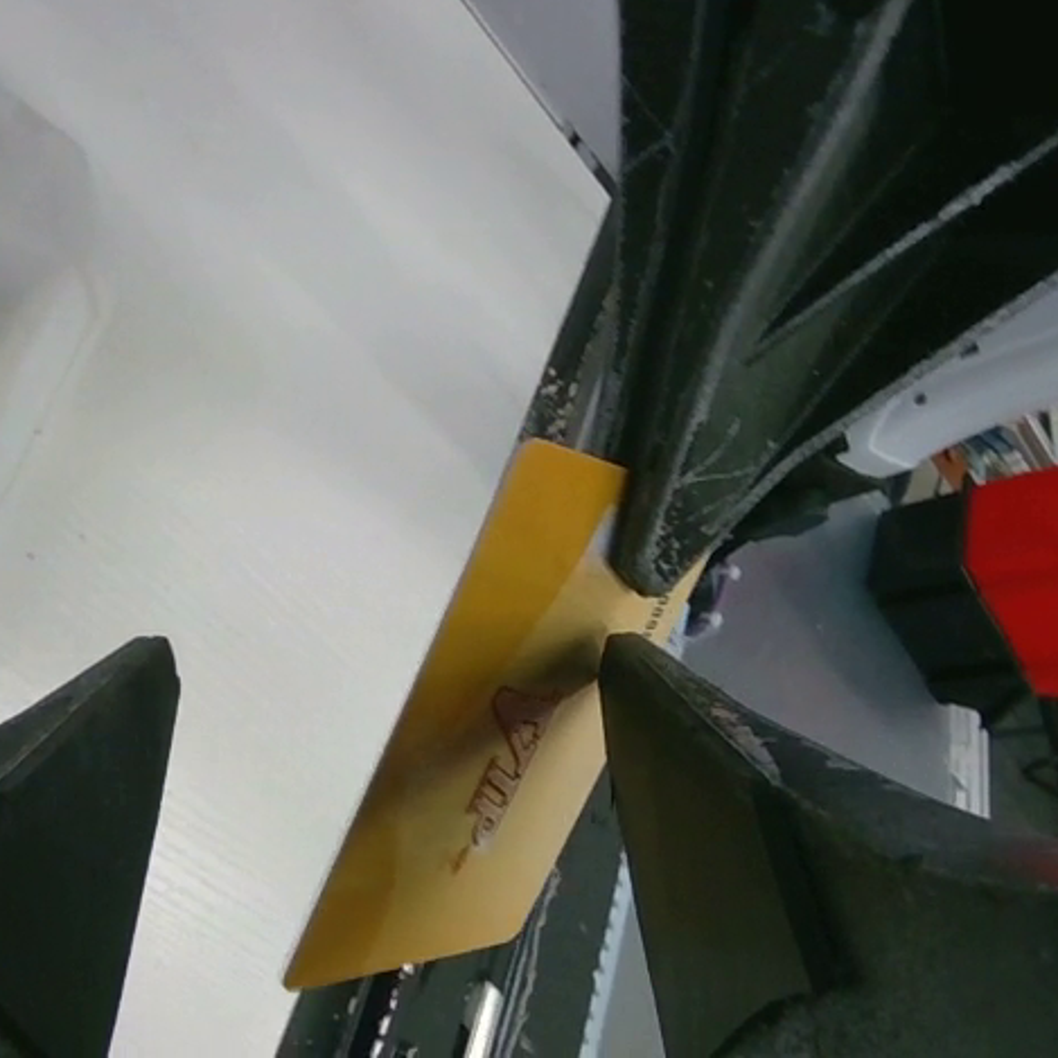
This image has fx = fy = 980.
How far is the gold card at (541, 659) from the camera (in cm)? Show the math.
Real size ≈ 8.2 cm
Edges: (408, 962), (624, 471)
Apparent size = √((624 - 408)² + (962 - 471)²) = 536 px
Depth = focal length × real size / apparent size = 980 × 8.2 / 536 = 15.0 cm
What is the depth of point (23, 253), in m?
0.337
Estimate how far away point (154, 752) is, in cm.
13.1
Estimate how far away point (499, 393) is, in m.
0.536
